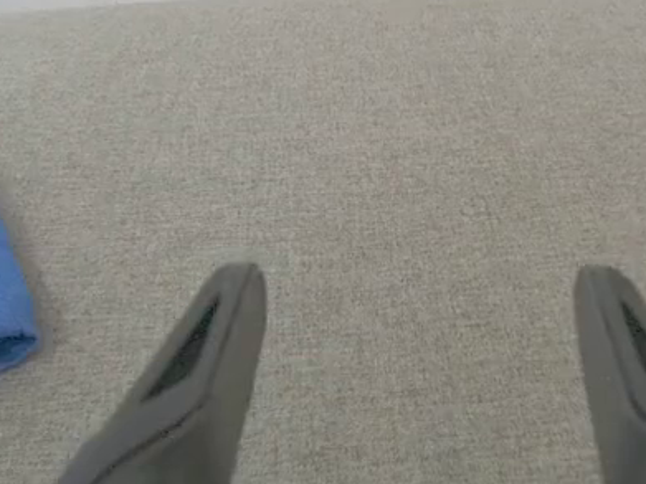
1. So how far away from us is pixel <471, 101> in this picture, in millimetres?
325
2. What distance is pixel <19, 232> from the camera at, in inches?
11.2
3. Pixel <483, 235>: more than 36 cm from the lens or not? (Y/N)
N.
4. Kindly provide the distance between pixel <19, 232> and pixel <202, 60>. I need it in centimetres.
12.1
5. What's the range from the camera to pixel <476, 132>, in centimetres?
30.9
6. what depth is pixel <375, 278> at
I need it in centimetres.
25.8
